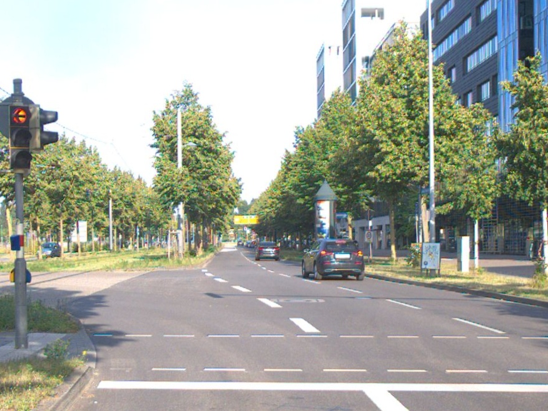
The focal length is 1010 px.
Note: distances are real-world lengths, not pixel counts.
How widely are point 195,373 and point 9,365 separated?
208 cm

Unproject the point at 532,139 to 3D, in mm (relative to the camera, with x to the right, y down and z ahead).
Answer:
(7004, -1696, 27675)

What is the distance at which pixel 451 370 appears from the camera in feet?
38.9

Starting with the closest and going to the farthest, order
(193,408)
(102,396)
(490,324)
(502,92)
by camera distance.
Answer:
(193,408) < (102,396) < (490,324) < (502,92)

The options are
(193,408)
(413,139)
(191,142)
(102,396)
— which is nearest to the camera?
(193,408)

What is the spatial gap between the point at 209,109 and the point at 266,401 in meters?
58.0

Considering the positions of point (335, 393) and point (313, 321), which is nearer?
point (335, 393)

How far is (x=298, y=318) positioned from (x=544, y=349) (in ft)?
19.2

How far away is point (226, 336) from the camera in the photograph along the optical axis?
15647 mm

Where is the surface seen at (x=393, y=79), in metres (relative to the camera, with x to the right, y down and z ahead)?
(5.26, -5.31, 45.01)

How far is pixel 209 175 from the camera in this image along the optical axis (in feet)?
215

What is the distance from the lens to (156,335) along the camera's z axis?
15.7 meters

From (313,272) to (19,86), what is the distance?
24.8 meters

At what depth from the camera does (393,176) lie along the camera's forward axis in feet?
147

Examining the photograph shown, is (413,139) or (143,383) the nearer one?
(143,383)

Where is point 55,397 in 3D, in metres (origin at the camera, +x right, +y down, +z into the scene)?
(-1.90, 1.59, 8.70)

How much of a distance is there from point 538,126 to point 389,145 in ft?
56.3

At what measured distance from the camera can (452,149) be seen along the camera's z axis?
44.3 metres

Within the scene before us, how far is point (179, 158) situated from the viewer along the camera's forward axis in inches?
2376

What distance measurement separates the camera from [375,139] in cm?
4385

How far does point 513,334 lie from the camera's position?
16015 millimetres

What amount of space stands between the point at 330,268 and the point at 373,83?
12984mm
